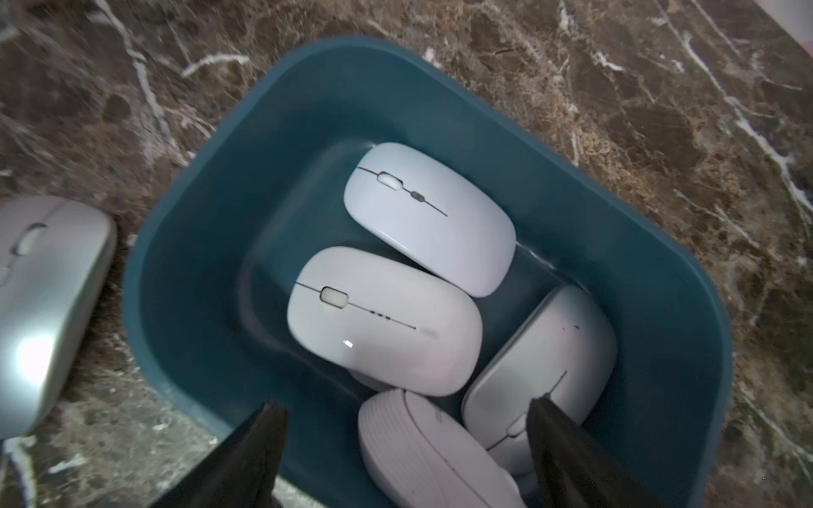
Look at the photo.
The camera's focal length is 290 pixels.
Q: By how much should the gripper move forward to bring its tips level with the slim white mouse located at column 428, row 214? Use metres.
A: 0.092 m
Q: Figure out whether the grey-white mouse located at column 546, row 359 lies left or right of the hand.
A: right
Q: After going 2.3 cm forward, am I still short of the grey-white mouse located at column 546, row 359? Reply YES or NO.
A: YES
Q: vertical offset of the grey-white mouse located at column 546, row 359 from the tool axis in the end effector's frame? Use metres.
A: down by 0.031 m
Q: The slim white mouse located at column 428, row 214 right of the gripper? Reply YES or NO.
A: YES
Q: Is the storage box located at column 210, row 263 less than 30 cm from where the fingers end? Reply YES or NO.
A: YES
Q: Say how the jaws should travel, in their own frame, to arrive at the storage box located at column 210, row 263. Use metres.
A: left by 0.094 m, up by 0.023 m and forward by 0.057 m
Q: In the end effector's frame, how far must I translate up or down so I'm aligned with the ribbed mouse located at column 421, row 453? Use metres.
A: down by 0.032 m
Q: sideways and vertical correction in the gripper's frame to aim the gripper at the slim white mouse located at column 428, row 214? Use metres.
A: right by 0.013 m and up by 0.034 m
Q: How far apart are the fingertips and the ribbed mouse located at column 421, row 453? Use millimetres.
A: 33 mm
